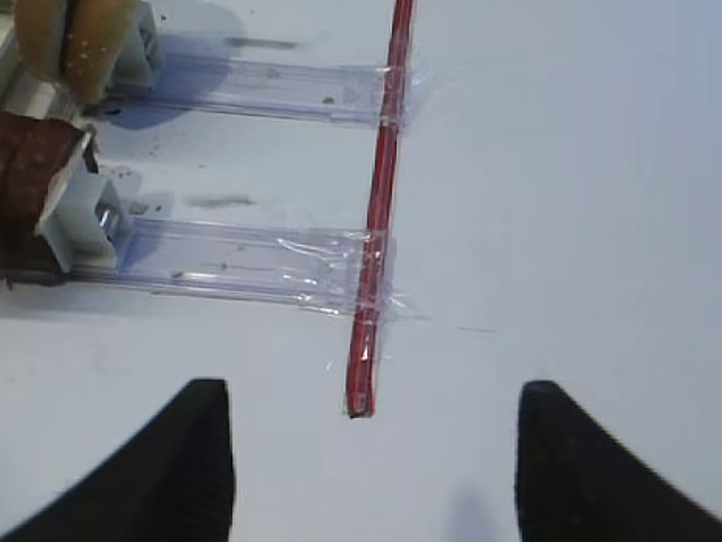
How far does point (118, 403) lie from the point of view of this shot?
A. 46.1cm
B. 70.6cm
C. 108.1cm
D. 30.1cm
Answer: D
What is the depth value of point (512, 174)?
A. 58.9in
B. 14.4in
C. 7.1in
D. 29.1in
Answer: B
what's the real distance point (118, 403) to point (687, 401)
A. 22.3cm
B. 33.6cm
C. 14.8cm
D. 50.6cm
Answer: A
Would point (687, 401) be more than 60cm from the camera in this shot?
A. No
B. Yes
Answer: A
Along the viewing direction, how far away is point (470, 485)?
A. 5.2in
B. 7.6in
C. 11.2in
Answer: C
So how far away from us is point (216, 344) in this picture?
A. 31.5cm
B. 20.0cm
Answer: A
